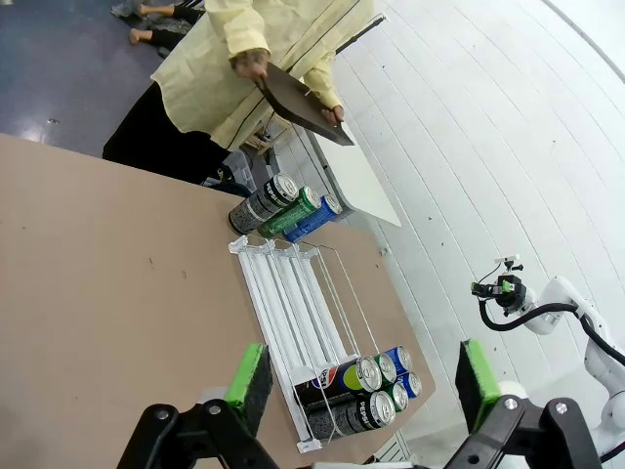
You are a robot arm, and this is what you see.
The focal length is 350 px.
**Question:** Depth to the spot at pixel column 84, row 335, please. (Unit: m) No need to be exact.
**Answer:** 0.3 m.

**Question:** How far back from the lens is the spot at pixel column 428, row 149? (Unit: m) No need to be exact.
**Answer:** 2.1 m.

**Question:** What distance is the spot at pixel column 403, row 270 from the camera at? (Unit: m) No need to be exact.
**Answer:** 2.1 m.

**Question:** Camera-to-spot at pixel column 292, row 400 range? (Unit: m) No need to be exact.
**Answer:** 0.5 m.

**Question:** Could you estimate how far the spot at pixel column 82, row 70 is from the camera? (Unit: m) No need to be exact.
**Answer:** 1.6 m.

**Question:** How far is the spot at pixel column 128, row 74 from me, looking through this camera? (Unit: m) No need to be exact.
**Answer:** 1.9 m.

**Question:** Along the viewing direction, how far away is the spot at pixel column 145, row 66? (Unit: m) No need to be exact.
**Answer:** 2.1 m.

